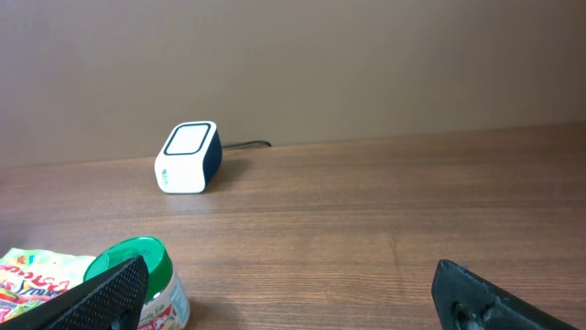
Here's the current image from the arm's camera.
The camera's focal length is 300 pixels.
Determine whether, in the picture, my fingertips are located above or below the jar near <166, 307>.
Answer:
Above
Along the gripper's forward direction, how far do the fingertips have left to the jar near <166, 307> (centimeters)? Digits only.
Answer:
9.7
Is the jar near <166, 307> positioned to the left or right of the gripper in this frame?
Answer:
left
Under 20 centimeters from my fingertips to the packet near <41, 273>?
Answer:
No
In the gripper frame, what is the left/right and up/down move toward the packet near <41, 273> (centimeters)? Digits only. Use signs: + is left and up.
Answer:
[+28.0, -17.8]
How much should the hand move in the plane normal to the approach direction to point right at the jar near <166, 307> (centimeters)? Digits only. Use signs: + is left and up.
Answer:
[+10.2, -13.5]
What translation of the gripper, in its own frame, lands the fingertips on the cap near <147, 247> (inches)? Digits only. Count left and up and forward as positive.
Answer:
[+4.9, -4.0, +5.2]
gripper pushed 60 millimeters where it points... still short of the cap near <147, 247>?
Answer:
Yes
